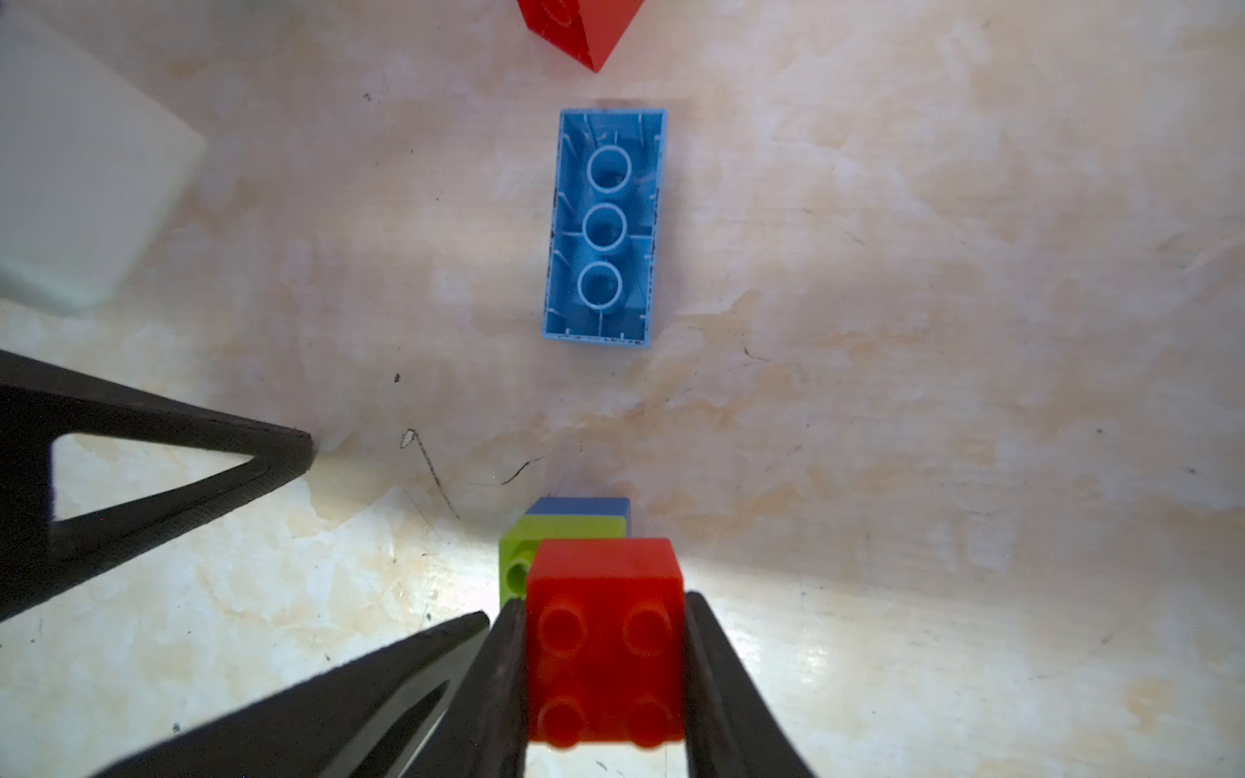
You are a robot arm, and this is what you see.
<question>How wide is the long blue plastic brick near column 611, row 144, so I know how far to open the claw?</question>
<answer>About 1.3 inches.</answer>
